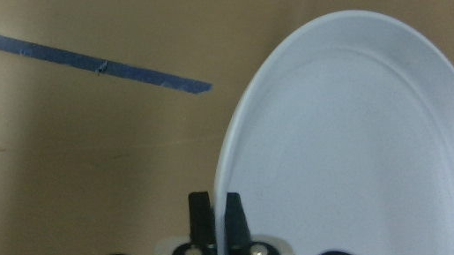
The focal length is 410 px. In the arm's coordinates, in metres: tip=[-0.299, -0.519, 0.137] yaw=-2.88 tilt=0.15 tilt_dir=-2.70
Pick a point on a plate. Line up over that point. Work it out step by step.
Plate: at (340, 156)
Going straight down, the gripper lands at: (171, 137)
Error right in the image ≈ 0.069 m
Error up in the image ≈ 0.014 m, after correcting for the viewing angle (in raw pixels, the point is below the landing spot)
Image right, in the arm's axes = (cos(yaw), sin(yaw)) = (cos(-2.88), sin(-2.88)) = (-0.966, -0.259)
Image up, in the arm's axes = (-sin(yaw), cos(yaw)) = (0.259, -0.966)
Move = error right × image right + error up × image up = 0.069 × (-0.966, -0.259) + 0.014 × (0.259, -0.966) = (-0.063, -0.031) m
New position = tip + move = (-0.299, -0.519) + (-0.063, -0.031) = (-0.362, -0.550) m
Length of the move = √((-0.063)² + (-0.031)²) = 0.070 m
Lined up before the move (within 0.02 m)? 0.070 ≥ 0.02, so no
